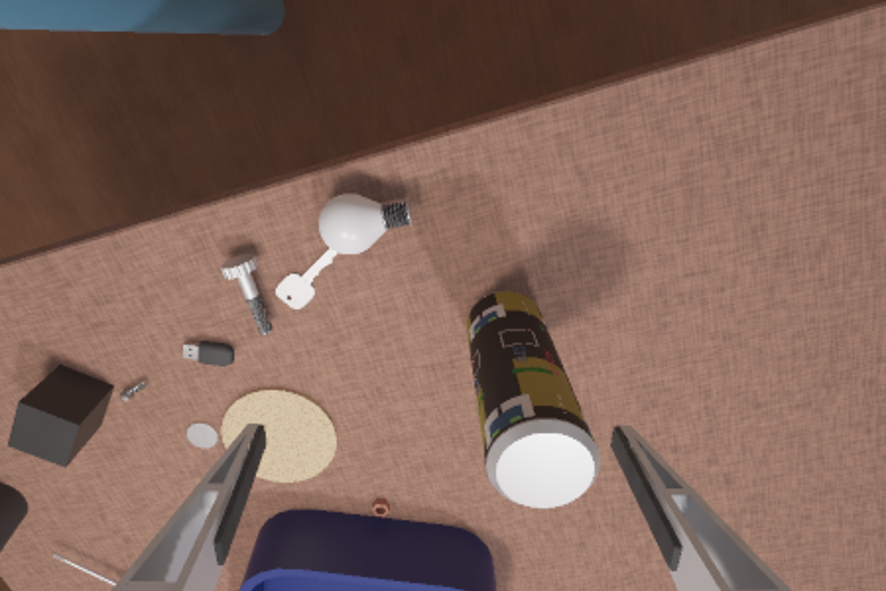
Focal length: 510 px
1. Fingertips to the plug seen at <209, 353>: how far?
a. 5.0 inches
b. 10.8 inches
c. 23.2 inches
b
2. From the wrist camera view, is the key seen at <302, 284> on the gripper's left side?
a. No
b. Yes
b
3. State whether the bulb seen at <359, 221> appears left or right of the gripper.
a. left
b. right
a
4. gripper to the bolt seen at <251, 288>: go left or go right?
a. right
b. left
b
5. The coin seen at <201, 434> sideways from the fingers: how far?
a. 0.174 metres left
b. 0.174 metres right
a
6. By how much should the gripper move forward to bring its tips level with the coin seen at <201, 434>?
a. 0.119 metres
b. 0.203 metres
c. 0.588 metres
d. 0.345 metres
b
